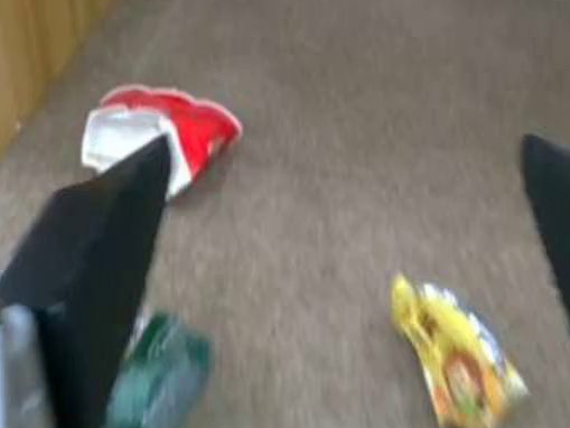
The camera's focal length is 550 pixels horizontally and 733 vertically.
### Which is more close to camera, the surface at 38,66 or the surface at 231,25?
The surface at 38,66.

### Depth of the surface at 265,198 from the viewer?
53.3 centimeters.

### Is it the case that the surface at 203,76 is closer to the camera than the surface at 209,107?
No.

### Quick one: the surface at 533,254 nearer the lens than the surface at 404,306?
No.

